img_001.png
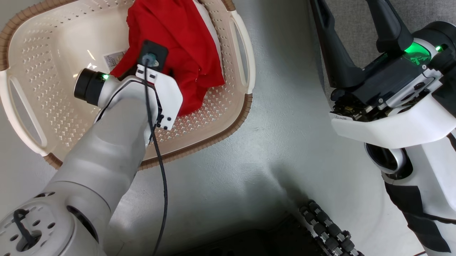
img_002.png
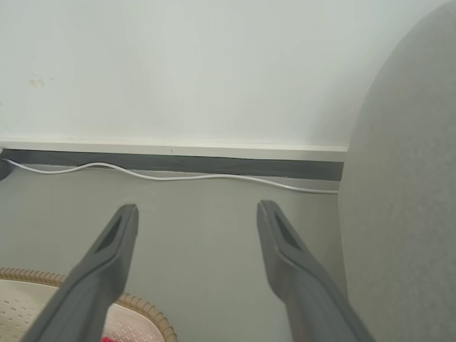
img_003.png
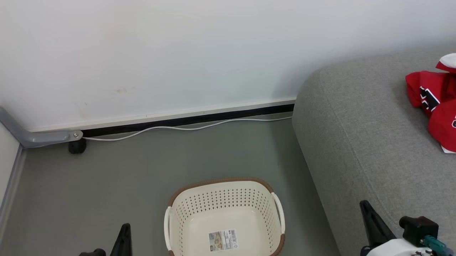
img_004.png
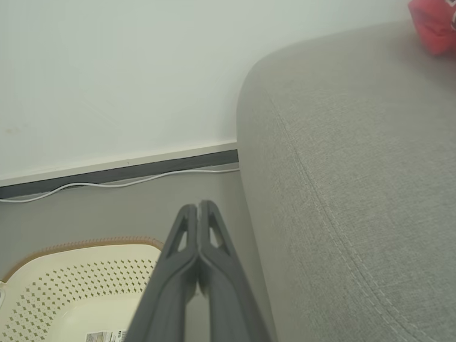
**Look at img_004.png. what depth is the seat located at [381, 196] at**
Around 23.6 centimeters

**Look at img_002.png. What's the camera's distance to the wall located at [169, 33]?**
Around 48.0 centimeters

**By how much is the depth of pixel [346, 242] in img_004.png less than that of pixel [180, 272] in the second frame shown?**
25.1 centimeters

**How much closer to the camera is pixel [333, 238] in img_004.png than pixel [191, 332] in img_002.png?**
16.6 centimeters

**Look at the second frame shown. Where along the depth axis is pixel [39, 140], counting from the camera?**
Around 69.5 centimeters

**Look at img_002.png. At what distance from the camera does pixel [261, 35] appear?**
Around 46.3 centimeters

